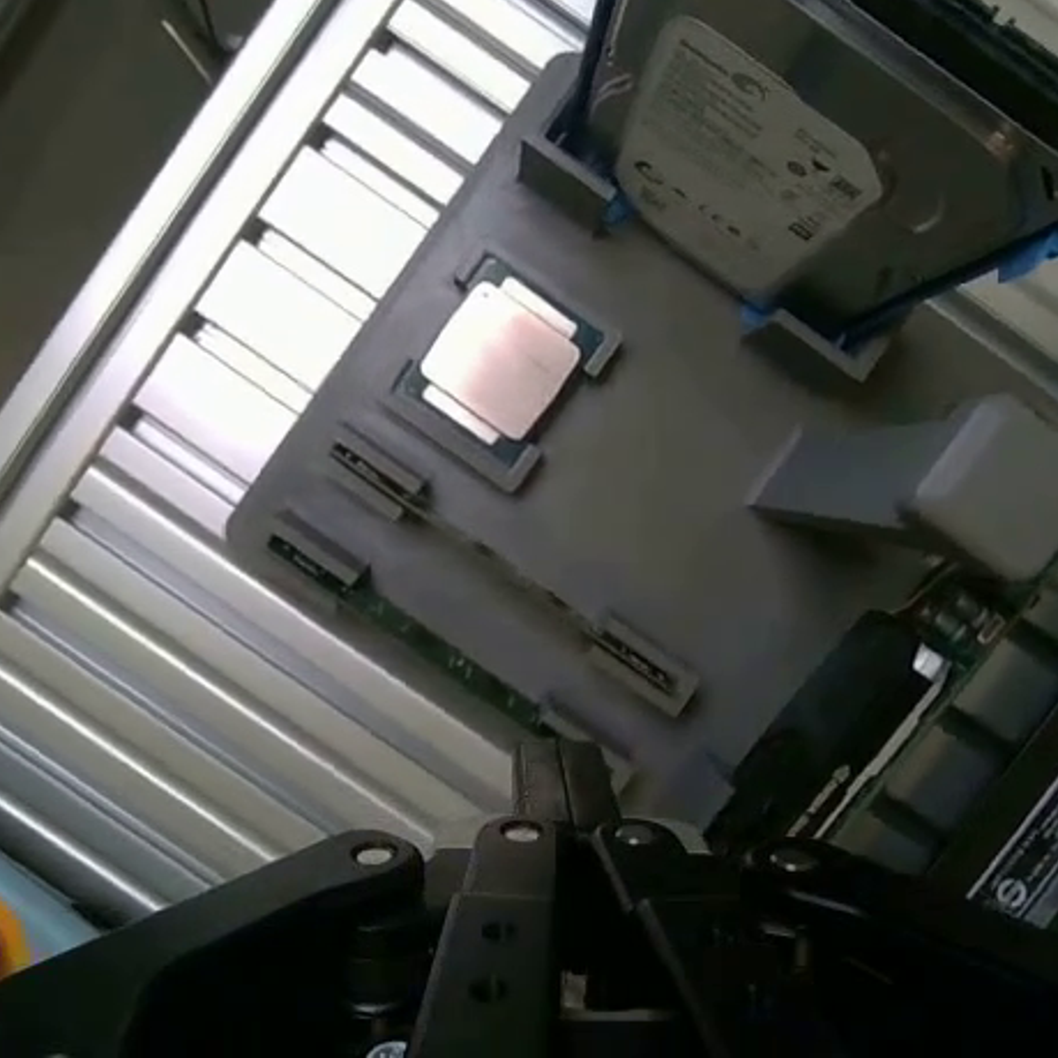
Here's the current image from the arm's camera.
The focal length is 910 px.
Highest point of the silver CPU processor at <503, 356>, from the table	22 mm.
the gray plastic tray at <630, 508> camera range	312 mm.
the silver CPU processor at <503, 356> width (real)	42 mm.
